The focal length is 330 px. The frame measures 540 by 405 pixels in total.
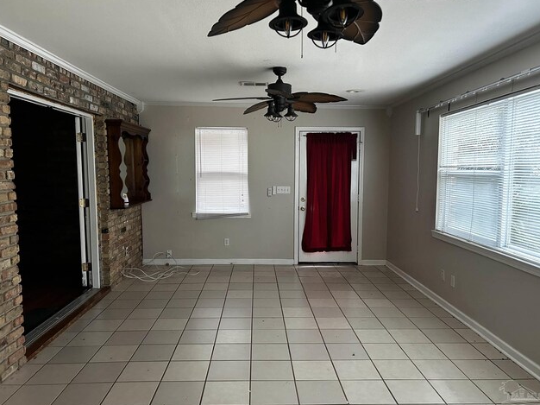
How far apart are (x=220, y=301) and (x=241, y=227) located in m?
1.61

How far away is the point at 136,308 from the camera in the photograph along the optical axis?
3.59m

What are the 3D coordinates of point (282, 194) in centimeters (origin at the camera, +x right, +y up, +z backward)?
(20, 12, -520)

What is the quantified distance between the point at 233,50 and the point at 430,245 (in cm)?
304

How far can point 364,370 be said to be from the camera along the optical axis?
2.47m

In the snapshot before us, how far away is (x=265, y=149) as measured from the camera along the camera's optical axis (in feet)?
16.8

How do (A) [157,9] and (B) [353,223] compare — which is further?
(B) [353,223]

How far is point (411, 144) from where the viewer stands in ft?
14.4

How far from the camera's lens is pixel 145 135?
4.84 m

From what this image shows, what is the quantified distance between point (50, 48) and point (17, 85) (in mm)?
447

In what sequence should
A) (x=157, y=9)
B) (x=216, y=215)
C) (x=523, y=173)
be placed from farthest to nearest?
1. (x=216, y=215)
2. (x=523, y=173)
3. (x=157, y=9)

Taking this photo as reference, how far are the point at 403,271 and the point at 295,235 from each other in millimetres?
1643

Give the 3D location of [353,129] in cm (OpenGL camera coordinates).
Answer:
(128, 113, -513)

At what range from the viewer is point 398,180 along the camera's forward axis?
15.8 ft

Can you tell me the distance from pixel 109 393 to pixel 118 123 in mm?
2963

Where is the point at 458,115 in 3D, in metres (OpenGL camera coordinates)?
(1.91, 0.88, -3.38)

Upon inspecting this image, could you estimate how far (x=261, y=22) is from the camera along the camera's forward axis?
2247 millimetres

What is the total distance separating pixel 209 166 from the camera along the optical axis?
5118mm

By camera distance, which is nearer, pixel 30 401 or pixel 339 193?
pixel 30 401

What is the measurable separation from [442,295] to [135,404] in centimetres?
315

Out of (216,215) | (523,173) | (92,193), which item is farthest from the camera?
(216,215)

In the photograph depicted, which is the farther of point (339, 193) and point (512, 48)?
point (339, 193)

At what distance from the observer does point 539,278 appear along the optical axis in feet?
7.77
